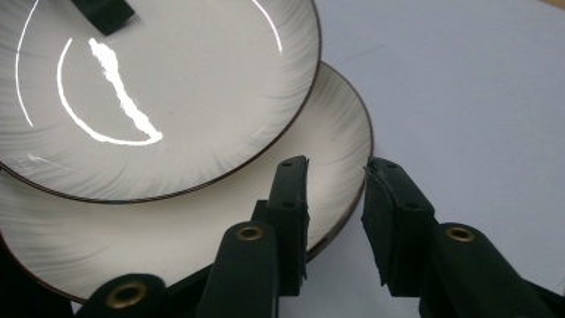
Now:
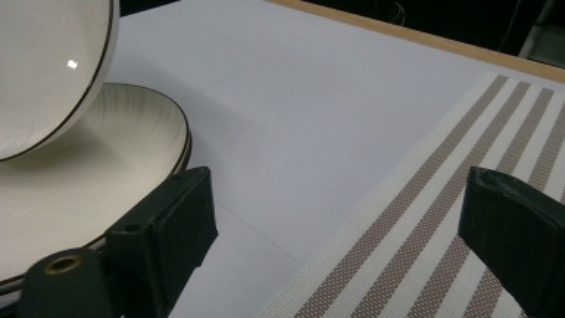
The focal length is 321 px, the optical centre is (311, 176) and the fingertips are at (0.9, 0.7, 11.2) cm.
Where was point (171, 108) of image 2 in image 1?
[352, 102]
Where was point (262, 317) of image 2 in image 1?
out of view
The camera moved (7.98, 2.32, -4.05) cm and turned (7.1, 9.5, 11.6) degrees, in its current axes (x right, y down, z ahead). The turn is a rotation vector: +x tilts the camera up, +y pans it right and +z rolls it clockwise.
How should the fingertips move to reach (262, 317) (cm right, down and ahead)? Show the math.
In image 1: out of view, so can't triangulate
Depth ≈ 16.3 cm
Right of the camera = (x − centre x) × depth ÷ focal length = (262 − 311) × 16.3 ÷ 321 = -2.5 cm
Down from the camera = (y − centre y) × depth ÷ focal length = (317 − 176) × 16.3 ÷ 321 = 7.2 cm
From the fingertips = (right, down, depth) − fingertips = (-2.5, 7.2, 16.3) − (0.9, 0.7, 11.2) = (-3.4, 6.5, 5.1) cm
Between the fingers? no
